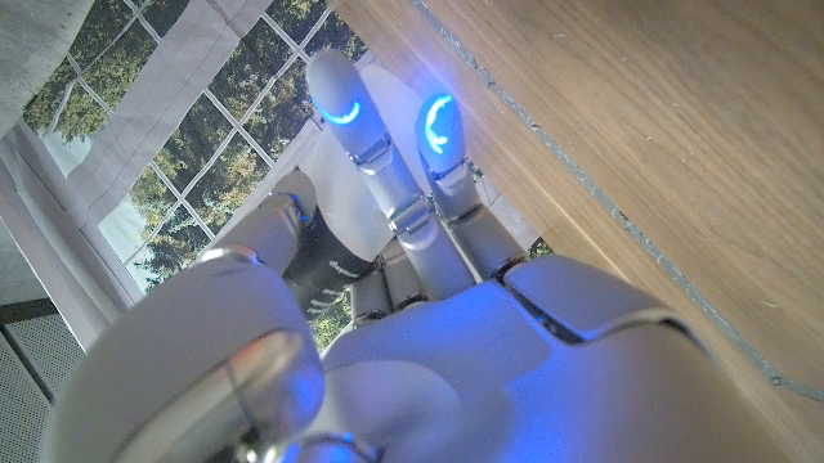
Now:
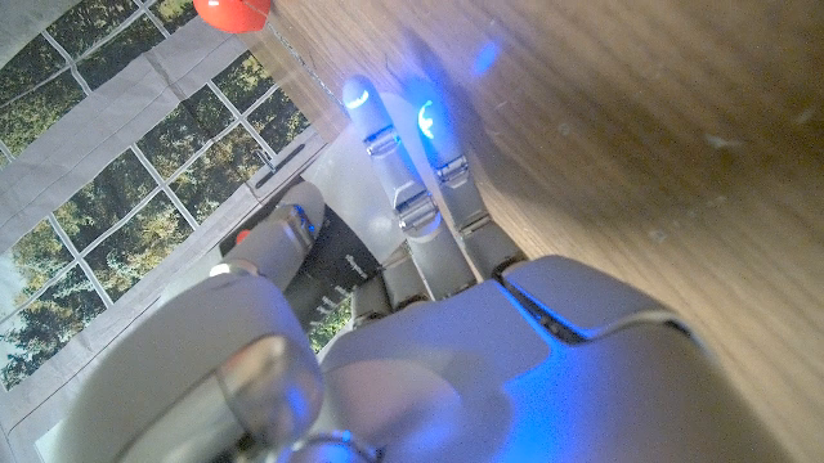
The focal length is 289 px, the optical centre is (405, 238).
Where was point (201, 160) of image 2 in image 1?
[267, 98]
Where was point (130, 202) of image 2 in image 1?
[212, 145]
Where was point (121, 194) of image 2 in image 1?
[204, 138]
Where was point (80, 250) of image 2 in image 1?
[180, 191]
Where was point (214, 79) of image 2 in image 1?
[267, 10]
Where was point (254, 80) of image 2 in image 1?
[306, 6]
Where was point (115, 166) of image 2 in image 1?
[194, 112]
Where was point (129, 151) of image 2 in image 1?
[203, 95]
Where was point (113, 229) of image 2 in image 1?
[203, 171]
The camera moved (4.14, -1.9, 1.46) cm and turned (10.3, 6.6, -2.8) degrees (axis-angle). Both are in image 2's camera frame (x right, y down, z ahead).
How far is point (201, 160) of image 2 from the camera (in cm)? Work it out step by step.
Match in image 1: (267, 98)
Lens distortion: small, but non-square pixels can throw off triangulation
Depth by eye ≈ 36.8 cm
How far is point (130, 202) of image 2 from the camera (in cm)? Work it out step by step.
Match in image 1: (212, 145)
Lens distortion: small
With the camera's turn undone = (212, 145) rotated by (-10.3, -6.6, 2.8) degrees = (174, 184)
Shift in x = 174 - 130 = 44 px
Pixels from centre = 174 - 405 = -231 px
Depth = (focal length * move right - pixels from centre * move ahead) / shift = (289 * 4.14 - (-231) * 1.46) / 44 = (1196.46 - (-337.26)) / 44 = 1533.72 / 44 = 34.9 cm
